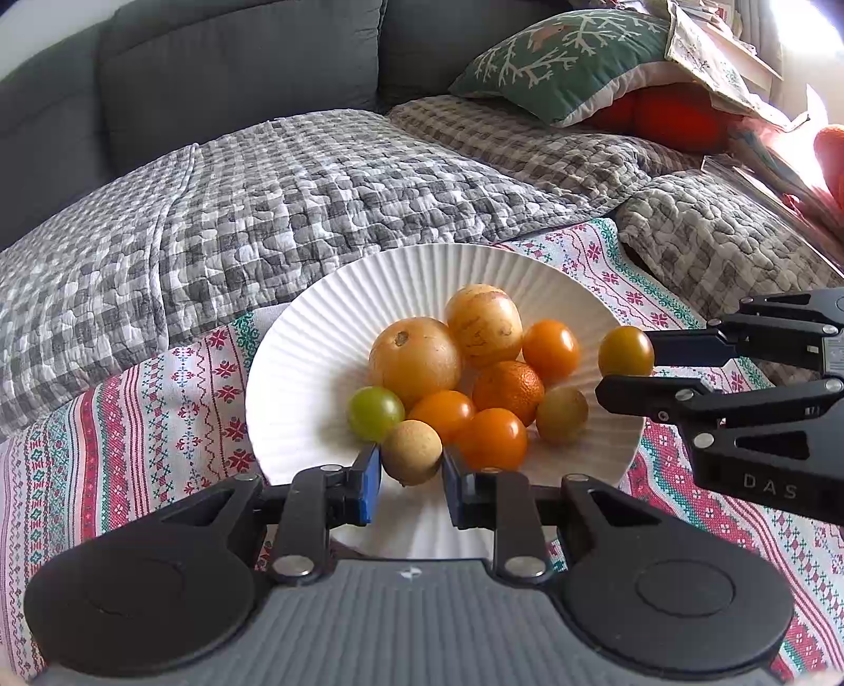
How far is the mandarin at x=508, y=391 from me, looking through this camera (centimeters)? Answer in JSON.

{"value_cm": 18.4}

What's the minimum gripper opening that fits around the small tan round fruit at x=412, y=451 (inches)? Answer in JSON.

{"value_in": 0.9}

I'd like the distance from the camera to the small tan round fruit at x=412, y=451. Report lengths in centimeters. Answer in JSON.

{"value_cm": 14.3}

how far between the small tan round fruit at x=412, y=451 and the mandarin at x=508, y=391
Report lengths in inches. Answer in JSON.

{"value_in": 2.6}

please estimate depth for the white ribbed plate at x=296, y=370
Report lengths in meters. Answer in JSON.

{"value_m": 0.216}

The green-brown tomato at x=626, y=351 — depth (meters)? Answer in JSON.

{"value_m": 0.159}

